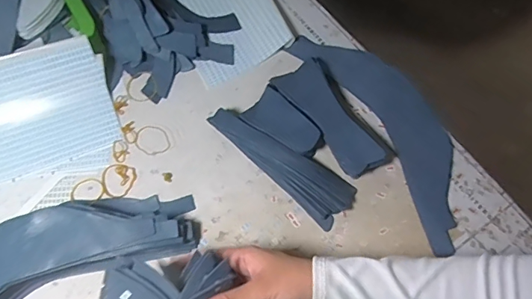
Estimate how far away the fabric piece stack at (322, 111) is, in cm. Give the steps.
Edges: (293, 72), (373, 167)
Physical span: about 14.6 cm
Span in pixels = sqrt((373 - 293)^2 + (167 - 72)^2) = 124 px
Focal length: about 460 px
Depth = focal length * physical span / span in pixels = 460 * 14.6 / 124 = 54.2 cm
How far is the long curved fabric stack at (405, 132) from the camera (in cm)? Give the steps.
Edges: (299, 36), (454, 250)
Physical span: about 31.5 cm
Span in pixels = sqrt((454 - 299)^2 + (250 - 36)^2) = 264 px
Depth = focal length * physical span / span in pixels = 460 * 31.5 / 264 = 54.9 cm
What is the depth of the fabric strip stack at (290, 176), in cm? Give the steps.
Edges: (217, 111), (333, 220)
Physical span: about 18.6 cm
Span in pixels = sqrt((333 - 217)^2 + (220 - 111)^2) = 159 px
Depth = focal length * physical span / span in pixels = 460 * 18.6 / 159 = 53.8 cm
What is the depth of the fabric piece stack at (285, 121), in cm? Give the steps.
Edges: (256, 102), (318, 147)
Physical span: about 8.9 cm
Span in pixels = sqrt((318 - 256)^2 + (147 - 102)^2) = 77 px
Depth = focal length * physical span / span in pixels = 460 * 8.9 / 77 = 53.2 cm
